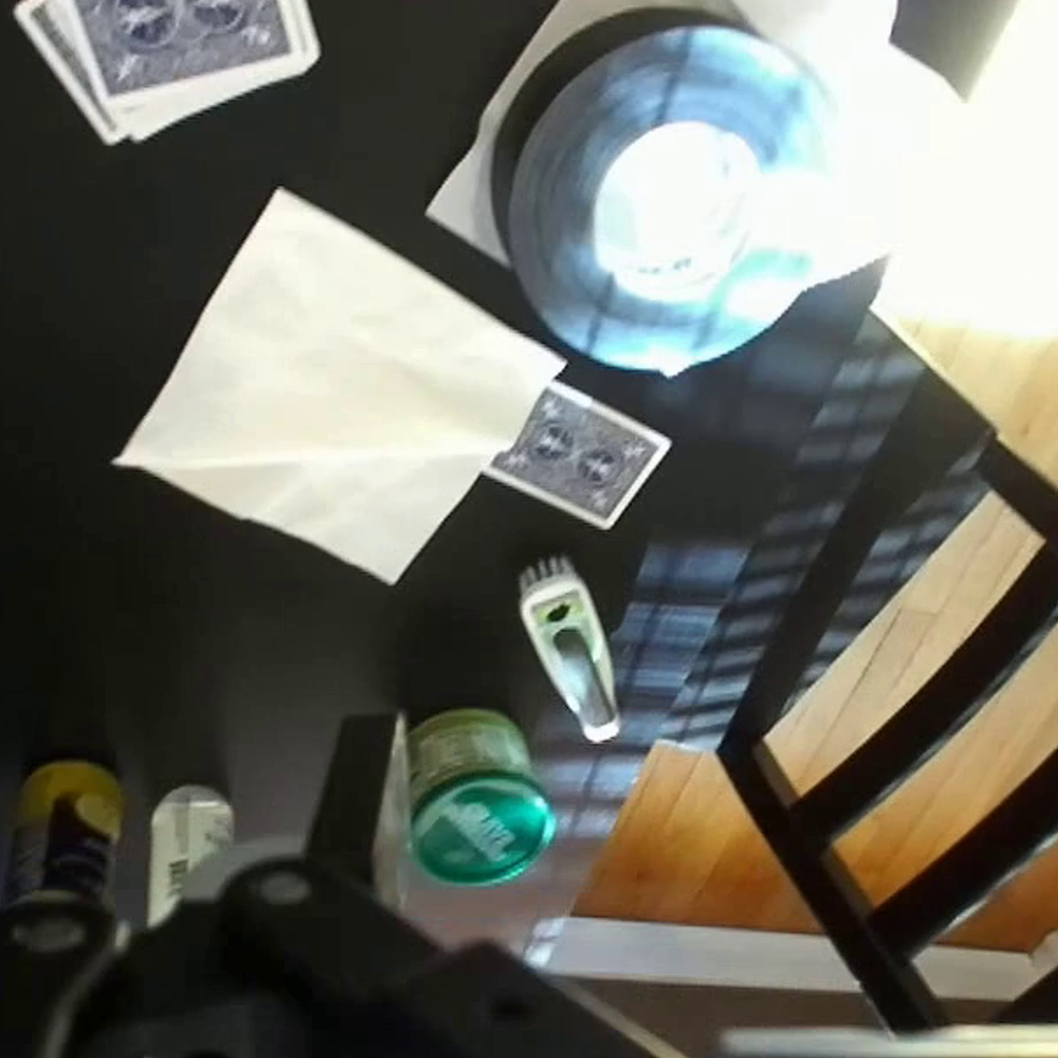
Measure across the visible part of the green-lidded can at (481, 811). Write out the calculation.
Real size ≈ 10.5 cm
Opposite edges: (479, 709), (483, 884)
Size in the image = √((483 - 479)² + (884 - 709)²) = 175 px
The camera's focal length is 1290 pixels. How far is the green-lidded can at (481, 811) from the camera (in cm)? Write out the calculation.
Depth = focal length · real size / size in the image = 1290 · 10.5 / 175 = 77.4 cm
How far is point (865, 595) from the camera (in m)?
1.208
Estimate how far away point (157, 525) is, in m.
0.671
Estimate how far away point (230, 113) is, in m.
0.559
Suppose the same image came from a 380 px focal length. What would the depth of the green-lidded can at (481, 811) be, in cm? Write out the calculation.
Depth = focal length · real size / size in the image = 380 · 10.5 / 175 = 22.8 cm
